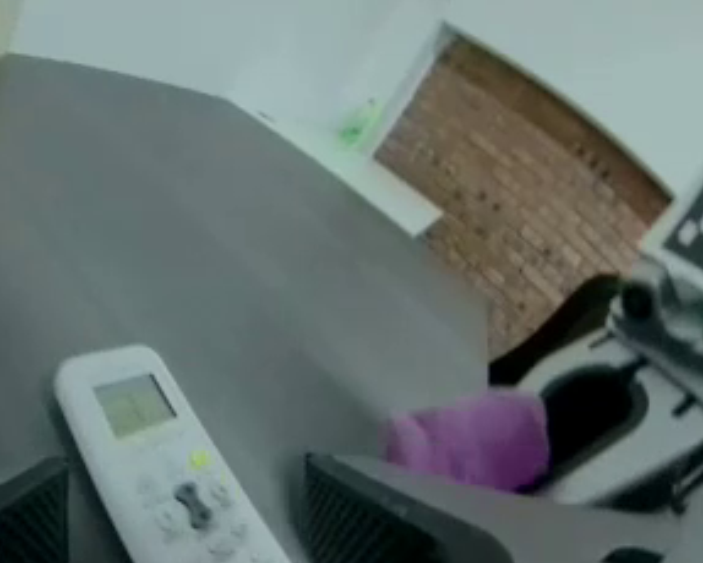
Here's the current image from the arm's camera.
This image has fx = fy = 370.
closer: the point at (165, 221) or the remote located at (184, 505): The remote located at (184, 505).
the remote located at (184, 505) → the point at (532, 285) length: 74.0 in.
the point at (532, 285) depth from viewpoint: 69.6 in.
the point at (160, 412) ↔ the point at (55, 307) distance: 3.4 in.
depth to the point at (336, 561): 3.1 in.
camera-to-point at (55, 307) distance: 5.6 in.
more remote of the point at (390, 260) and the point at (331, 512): The point at (390, 260).
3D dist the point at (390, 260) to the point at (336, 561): 20.3 in.
